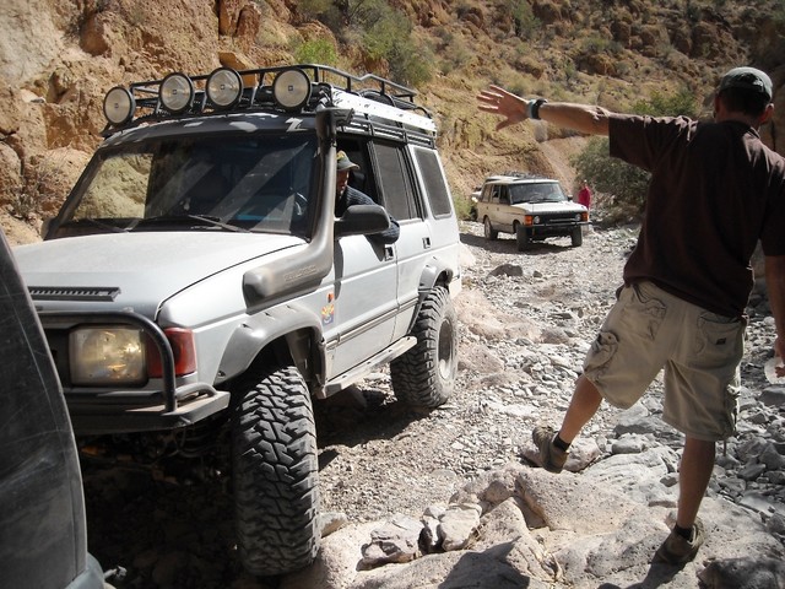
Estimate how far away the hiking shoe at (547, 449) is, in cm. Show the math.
Edges: (542, 426), (559, 472)
Real span parallel to the image plane ≈ 20.9 cm
Apparent span = √((559 − 542)² + (472 − 426)²) = 49 px
Focal length ≈ 790 px
Distance from the camera = focal length × real span ÷ apparent span = 790 × 20.9 ÷ 49 = 337.0 cm
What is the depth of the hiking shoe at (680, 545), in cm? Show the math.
Edges: (699, 519), (668, 564)
Real span parallel to the image plane ≈ 20.3 cm
Apparent span = √((699 − 668)² + (564 − 519)²) = 55 px
Distance from the camera = focal length × real span ÷ apparent span = 790 × 20.3 ÷ 55 = 291.6 cm
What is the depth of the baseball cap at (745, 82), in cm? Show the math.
Edges: (721, 77), (772, 87)
Real span parallel to the image plane ≈ 18.5 cm
Apparent span = √((772 − 721)² + (87 − 77)²) = 52 px
Distance from the camera = focal length × real span ÷ apparent span = 790 × 18.5 ÷ 52 = 281.1 cm
